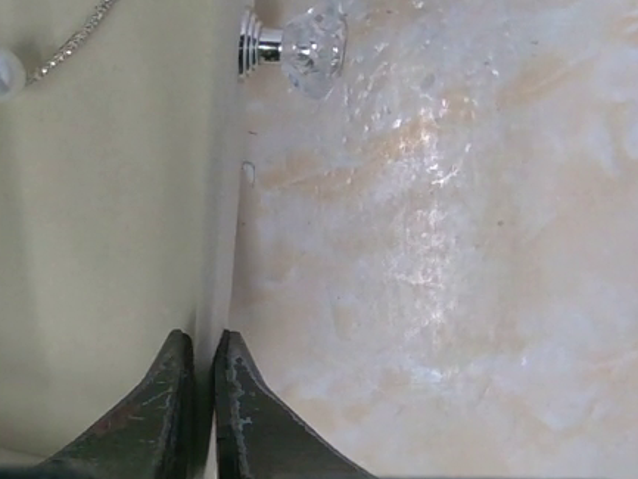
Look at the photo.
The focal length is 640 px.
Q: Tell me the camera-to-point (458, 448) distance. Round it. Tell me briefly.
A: 0.20 m, roughly.
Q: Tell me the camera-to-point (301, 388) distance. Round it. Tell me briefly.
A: 0.19 m, roughly.
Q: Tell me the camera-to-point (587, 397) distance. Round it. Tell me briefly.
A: 0.20 m, roughly.
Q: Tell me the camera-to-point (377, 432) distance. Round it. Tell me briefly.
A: 0.20 m, roughly.
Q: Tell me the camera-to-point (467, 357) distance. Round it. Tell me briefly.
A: 0.19 m, roughly.
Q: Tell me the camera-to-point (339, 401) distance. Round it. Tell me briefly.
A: 0.19 m, roughly.
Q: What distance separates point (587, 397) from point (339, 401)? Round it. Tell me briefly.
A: That's roughly 0.07 m.
